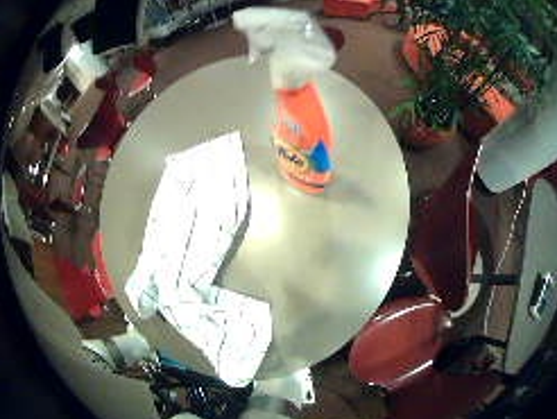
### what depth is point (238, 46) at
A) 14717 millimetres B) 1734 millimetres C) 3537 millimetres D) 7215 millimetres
B) 1734 millimetres

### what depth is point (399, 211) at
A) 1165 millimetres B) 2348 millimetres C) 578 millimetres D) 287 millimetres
D) 287 millimetres

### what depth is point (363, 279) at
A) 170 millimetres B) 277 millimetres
B) 277 millimetres

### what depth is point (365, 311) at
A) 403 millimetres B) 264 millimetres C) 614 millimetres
B) 264 millimetres

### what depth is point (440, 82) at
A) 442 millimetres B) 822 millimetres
A) 442 millimetres

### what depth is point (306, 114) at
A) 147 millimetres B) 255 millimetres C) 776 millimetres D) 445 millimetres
A) 147 millimetres

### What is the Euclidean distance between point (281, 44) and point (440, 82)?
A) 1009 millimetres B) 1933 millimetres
A) 1009 millimetres

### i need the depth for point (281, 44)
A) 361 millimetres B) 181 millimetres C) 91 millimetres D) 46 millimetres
C) 91 millimetres

